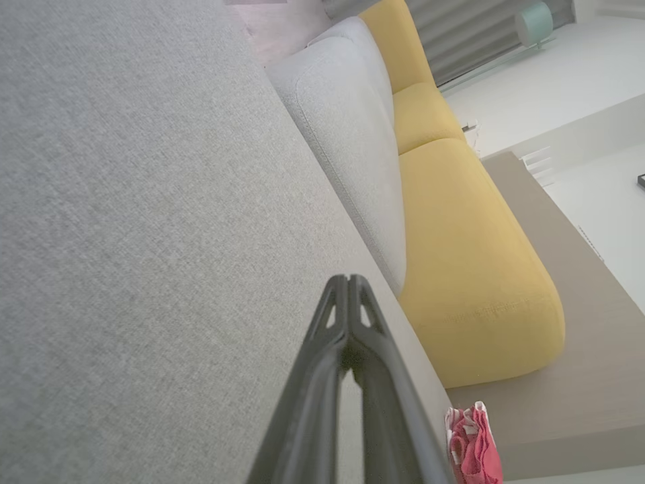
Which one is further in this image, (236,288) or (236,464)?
(236,288)

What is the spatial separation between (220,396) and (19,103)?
6.39 inches

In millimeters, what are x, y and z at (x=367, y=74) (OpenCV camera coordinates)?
(180, -668, 1326)

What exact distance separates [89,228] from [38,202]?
0.020 metres

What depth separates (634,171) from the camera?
152.2 cm

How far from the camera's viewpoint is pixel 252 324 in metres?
0.211

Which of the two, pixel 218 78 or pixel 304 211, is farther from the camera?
pixel 304 211

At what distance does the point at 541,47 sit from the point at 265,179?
3.641 metres

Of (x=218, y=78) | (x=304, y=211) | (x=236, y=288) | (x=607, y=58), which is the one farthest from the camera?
(x=607, y=58)

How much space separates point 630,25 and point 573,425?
10.164 ft

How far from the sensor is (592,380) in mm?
757

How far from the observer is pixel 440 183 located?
124.1cm

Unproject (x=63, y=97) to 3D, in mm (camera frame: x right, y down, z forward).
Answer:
(-121, -68, 159)

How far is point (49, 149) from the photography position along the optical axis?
14.6 centimetres

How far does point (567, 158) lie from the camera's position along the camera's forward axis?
1.756 metres

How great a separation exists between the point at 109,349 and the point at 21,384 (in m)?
0.031

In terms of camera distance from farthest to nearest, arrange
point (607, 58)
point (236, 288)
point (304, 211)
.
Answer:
1. point (607, 58)
2. point (304, 211)
3. point (236, 288)

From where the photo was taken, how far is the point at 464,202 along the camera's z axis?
3.528 feet

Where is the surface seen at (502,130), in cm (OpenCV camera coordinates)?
(112.0, -69.7, 197.7)

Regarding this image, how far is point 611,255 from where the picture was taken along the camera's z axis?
4.110ft

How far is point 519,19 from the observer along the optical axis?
267.6 centimetres

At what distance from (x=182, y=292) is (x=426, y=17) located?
3791mm

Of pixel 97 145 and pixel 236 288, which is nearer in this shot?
pixel 97 145
